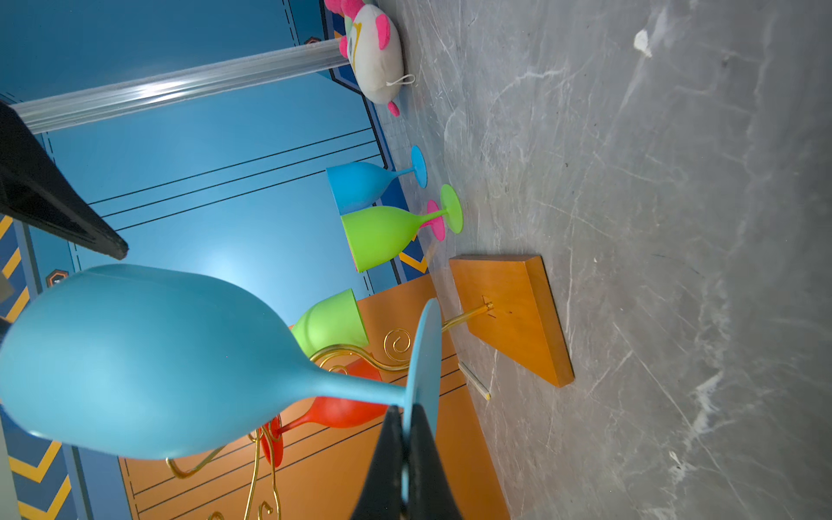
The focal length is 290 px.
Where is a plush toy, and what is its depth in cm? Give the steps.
Pixel: (371, 46)
Edge pixels: (351, 64), (400, 47)
Apparent size = √((400 − 351)² + (64 − 47)²) = 52 px
Physical size ≈ 7.7 cm
Distance from the camera = focal length × physical size ÷ apparent size = 290 × 7.7 ÷ 52 = 42.9 cm
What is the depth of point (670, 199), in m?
0.158
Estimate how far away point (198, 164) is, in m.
0.709
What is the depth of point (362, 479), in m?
0.677
